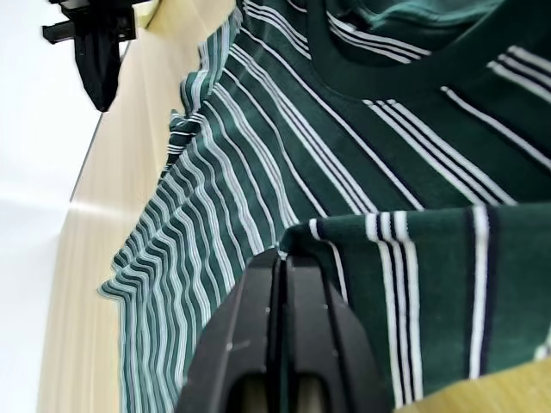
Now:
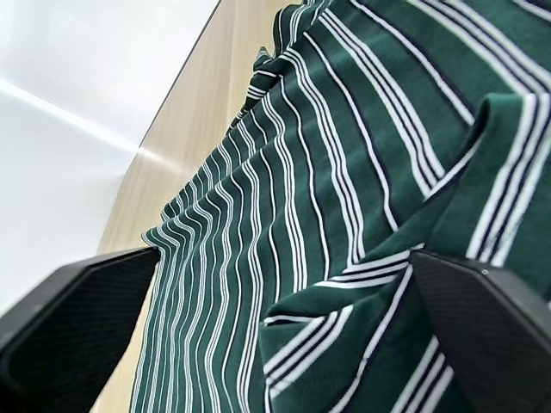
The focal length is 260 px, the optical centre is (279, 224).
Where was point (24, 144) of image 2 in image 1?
out of view
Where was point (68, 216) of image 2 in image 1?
[9, 290]
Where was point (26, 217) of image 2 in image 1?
out of view
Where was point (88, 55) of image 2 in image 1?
out of view
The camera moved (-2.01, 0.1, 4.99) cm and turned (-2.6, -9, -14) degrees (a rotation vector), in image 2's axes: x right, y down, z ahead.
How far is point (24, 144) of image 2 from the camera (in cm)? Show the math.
In image 1: out of view, so can't triangulate
Depth ≈ 69.2 cm
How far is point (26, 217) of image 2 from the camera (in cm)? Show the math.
In image 1: out of view, so can't triangulate
Depth ≈ 64.3 cm
